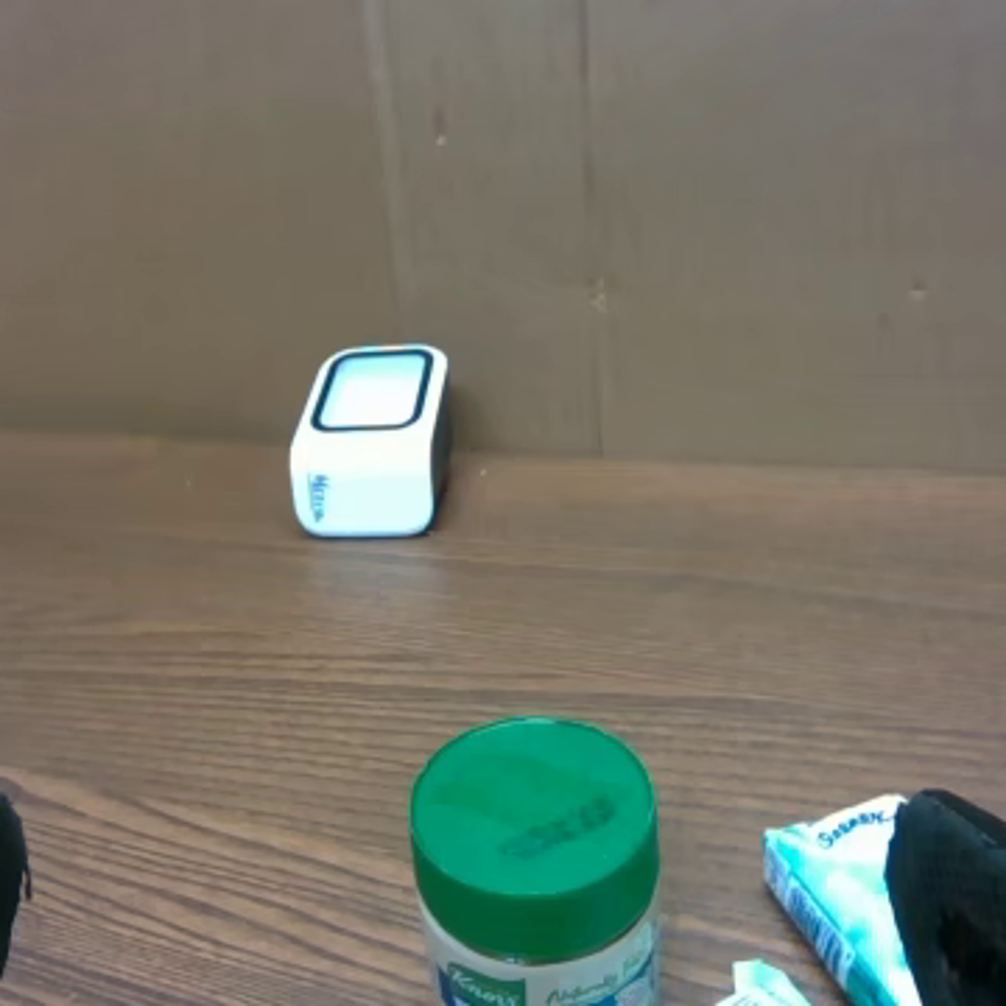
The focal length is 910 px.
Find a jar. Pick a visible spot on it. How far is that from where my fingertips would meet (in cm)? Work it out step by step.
Where the fingertips would meet: pixel (459, 831), depth ≈ 9.5 cm
Jar: pixel (535, 795), depth ≈ 24.0 cm
Forward = object depth - fingertip depth = 24.0 - 9.5 = 14.5 cm
Right of the fingertips ≈ 2.0 cm
Down from the fingertips ≈ 4.4 cm
Total distance = sqrt(forward^2 + right^2 + down^2) = sqrt(14.5^2 + 2.0^2 + 4.4^2) = 15.3 cm
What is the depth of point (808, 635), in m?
0.428
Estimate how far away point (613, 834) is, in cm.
22.6
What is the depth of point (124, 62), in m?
0.658
